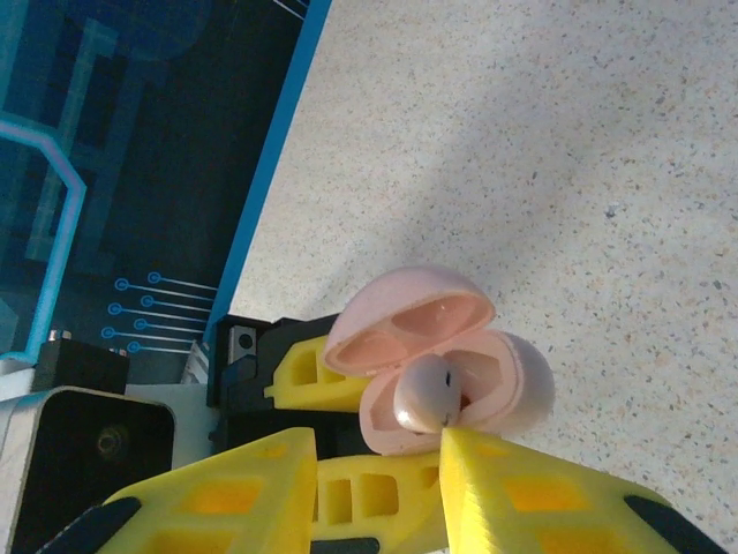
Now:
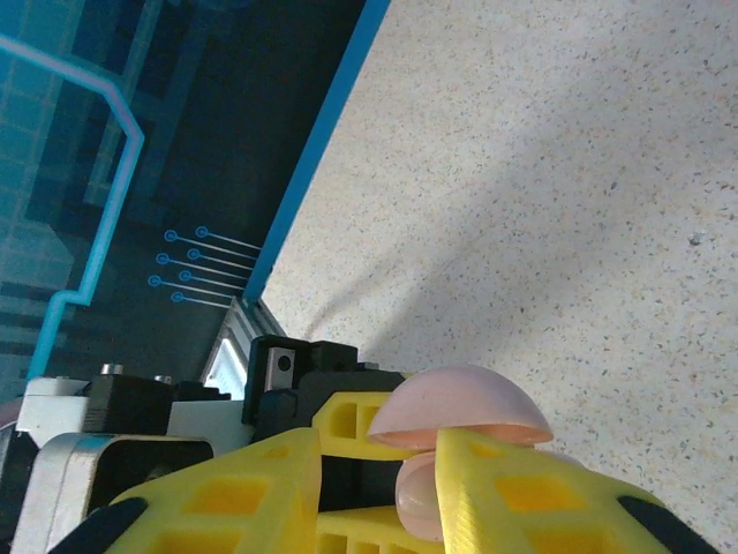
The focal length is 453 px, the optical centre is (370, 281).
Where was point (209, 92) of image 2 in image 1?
[149, 139]
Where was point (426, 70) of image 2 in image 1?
[356, 97]
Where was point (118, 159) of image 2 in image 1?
[60, 212]
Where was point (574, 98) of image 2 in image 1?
[490, 103]
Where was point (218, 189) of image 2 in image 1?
[167, 233]
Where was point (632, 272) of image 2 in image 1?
[561, 251]
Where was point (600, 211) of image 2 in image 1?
[526, 200]
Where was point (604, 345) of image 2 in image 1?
[547, 323]
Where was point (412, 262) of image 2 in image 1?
[362, 277]
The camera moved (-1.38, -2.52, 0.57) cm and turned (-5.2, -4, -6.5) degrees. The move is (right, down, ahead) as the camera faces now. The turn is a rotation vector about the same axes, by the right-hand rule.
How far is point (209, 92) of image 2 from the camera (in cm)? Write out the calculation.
Match in image 1: (149, 139)
Lens distortion: small
Without the rotation = (149, 139) rotated by (5.2, 4, 6.5) degrees = (200, 75)
Shift in y = 75 − 92 = -17 px
Pixels from centre = 75 − 281 = -206 px
Depth = (focal length × move down − pixels from centre × move ahead) / shift = (453 × (-2.52) − (-206) × 0.57) / (-17) = (-1141.56 − (-117.42)) / (-17) = -1024.14 / (-17) = 60.2 cm
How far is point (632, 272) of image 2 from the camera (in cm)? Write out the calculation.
Match in image 1: (561, 251)
Lens distortion: small
Without the rotation = (561, 251) rotated by (5.2, 4, 6.5) degrees = (606, 232)
Shift in y = 232 − 272 = -40 px
Pixels from centre = 232 − 281 = -49 px
Depth = (focal length × move down − pixels from centre × move ahead) / shift = (453 × (-2.52) − (-49) × 0.57) / (-40) = (-1141.56 − (-27.93)) / (-40) = -1113.63 / (-40) = 27.8 cm
